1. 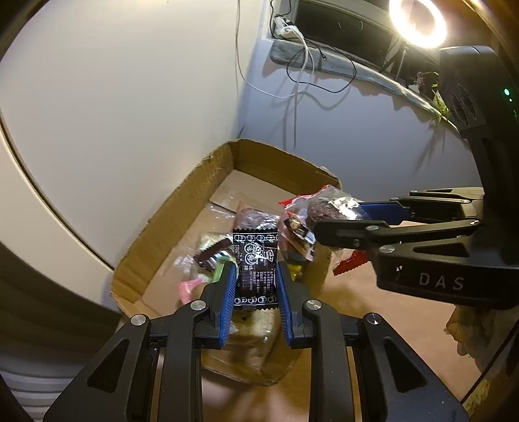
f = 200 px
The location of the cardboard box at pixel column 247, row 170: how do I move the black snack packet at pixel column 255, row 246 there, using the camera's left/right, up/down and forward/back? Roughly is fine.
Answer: Left by 1 centimeter / up by 9 centimeters / forward by 19 centimeters.
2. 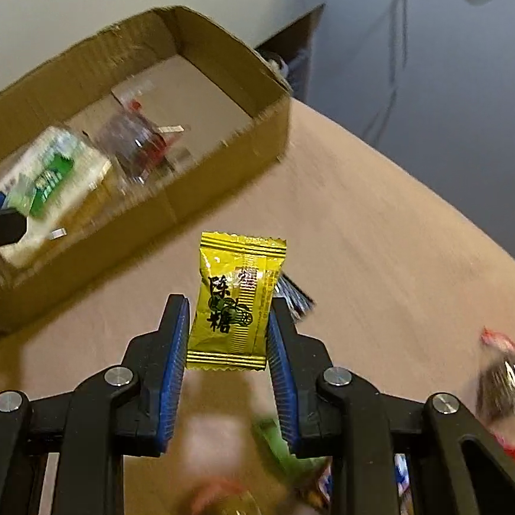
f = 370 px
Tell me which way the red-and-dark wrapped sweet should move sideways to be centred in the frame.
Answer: Left.
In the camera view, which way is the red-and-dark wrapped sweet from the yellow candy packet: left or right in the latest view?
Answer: Right.
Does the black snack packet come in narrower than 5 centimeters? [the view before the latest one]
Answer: Yes.
